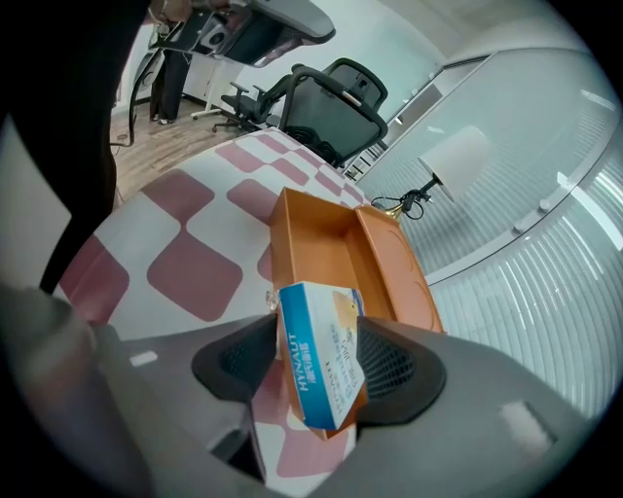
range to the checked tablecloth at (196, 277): 11.6 cm
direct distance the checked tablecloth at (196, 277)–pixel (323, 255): 16.5 cm
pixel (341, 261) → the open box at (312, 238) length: 5.9 cm
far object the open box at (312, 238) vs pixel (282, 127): pixel (282, 127)
